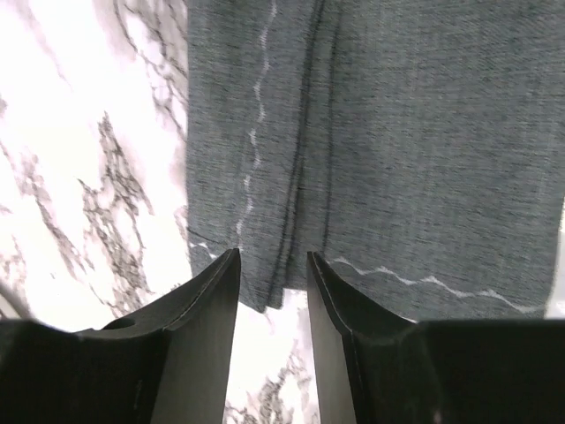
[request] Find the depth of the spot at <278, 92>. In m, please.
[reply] About 0.164 meters.
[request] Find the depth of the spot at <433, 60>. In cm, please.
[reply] About 14.0 centimeters.
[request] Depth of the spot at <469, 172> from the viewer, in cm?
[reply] About 14.6 centimeters.
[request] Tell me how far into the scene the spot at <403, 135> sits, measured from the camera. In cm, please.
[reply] About 15.1 centimeters.
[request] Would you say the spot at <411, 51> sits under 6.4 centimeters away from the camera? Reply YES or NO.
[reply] NO.
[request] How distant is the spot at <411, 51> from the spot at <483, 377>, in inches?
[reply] About 5.6 inches.
